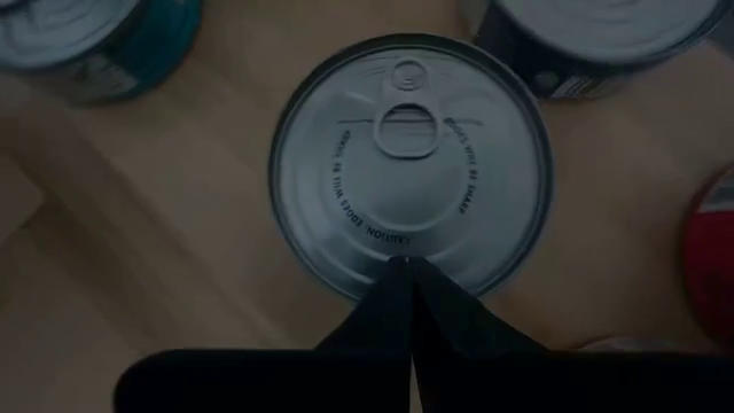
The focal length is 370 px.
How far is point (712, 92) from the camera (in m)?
0.14
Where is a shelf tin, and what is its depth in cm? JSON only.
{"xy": [410, 166], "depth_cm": 11.1}
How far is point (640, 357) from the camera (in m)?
0.03
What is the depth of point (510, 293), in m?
0.14
